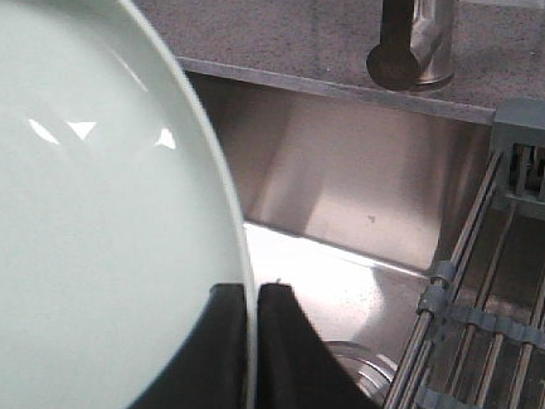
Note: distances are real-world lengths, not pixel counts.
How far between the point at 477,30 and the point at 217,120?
0.262 m

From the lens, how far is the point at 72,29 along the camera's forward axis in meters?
0.146

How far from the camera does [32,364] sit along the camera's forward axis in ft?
0.491

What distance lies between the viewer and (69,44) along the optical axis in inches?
5.80

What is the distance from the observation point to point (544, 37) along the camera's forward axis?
549mm

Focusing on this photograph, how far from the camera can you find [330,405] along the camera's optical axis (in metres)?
0.077

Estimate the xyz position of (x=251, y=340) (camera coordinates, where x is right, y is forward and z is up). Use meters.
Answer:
(-0.004, 0.103, -0.022)

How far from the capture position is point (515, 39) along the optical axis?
0.551 m

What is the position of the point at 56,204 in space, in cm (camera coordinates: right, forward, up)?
(-5.3, 15.0, 0.0)

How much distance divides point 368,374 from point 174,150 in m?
0.463

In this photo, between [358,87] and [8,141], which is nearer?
[8,141]

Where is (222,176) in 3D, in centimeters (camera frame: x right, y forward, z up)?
(-1.1, 12.9, 0.6)

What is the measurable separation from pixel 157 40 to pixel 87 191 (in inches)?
1.64

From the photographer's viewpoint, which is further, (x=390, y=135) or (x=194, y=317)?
(x=390, y=135)

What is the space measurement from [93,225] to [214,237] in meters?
0.032

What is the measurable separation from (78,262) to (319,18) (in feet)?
1.739

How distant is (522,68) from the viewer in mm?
517

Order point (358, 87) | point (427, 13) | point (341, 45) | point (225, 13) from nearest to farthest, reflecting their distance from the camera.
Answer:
point (427, 13) < point (358, 87) < point (341, 45) < point (225, 13)

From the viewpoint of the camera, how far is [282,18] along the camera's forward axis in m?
0.640

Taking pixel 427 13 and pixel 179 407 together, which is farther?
pixel 427 13

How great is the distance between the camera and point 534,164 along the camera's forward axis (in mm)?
482

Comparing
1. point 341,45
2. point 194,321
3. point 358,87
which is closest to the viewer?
point 194,321

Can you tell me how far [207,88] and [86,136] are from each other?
0.469 meters
